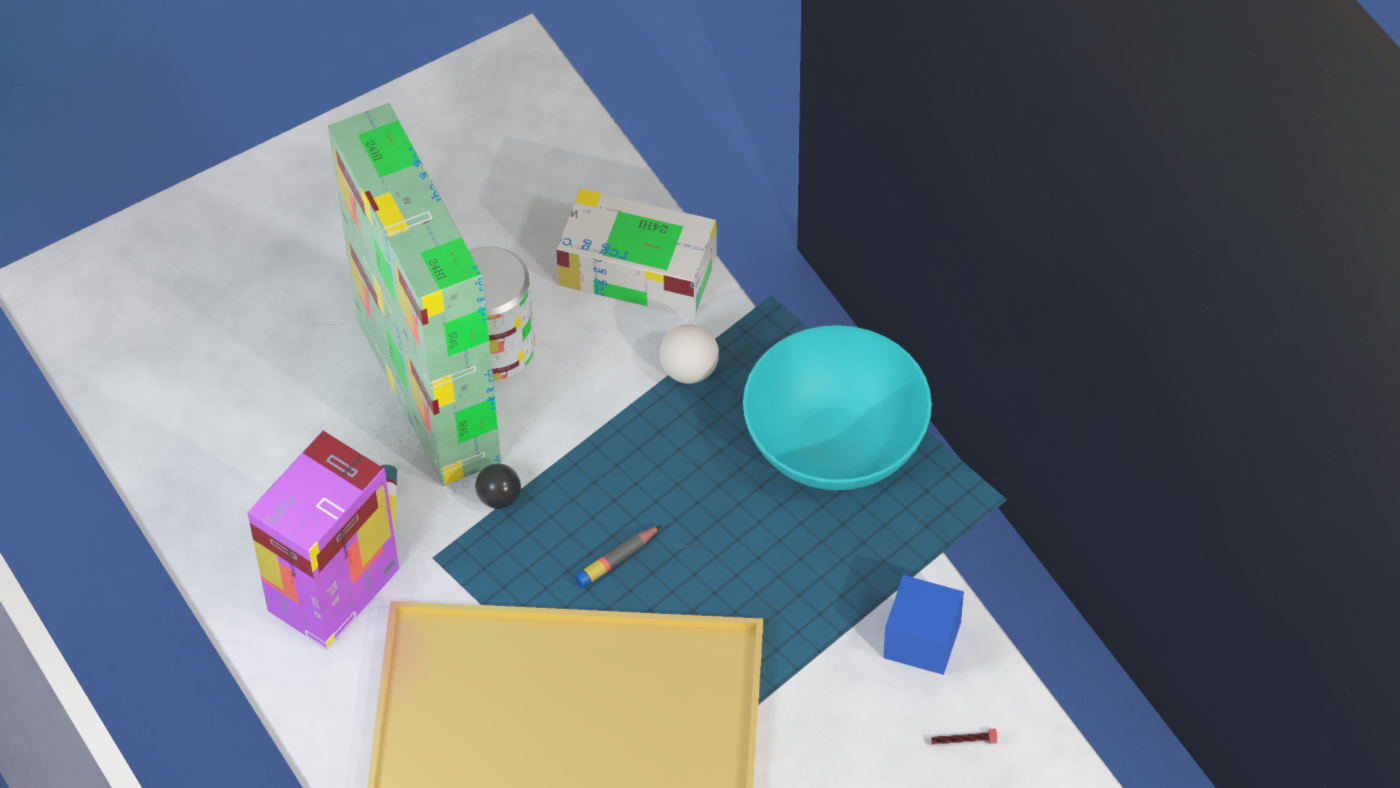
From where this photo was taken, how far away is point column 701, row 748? around 323 centimetres
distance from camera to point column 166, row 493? around 338 centimetres
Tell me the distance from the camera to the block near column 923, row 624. around 324 centimetres
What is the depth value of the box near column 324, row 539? around 317 centimetres
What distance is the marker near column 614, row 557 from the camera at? around 333 centimetres
